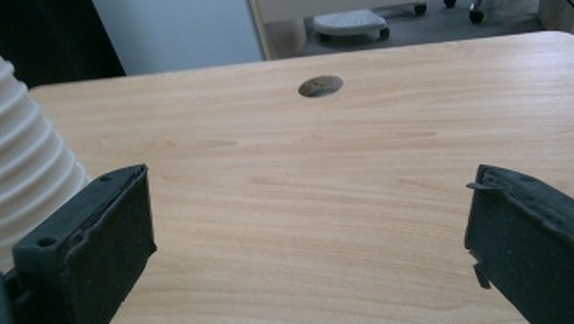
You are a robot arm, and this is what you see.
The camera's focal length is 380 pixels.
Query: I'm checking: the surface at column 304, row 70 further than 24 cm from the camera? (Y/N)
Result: Y
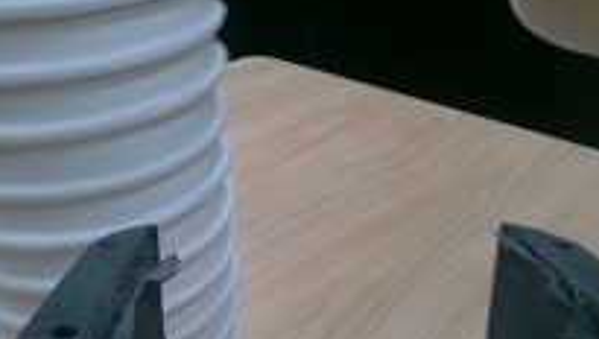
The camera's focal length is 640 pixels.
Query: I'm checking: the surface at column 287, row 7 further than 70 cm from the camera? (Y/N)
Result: Y
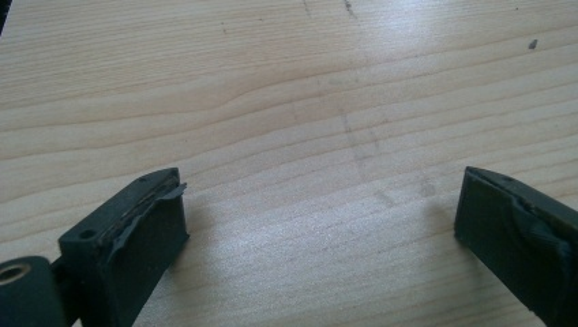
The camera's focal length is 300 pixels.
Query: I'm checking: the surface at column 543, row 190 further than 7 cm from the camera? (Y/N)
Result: Y
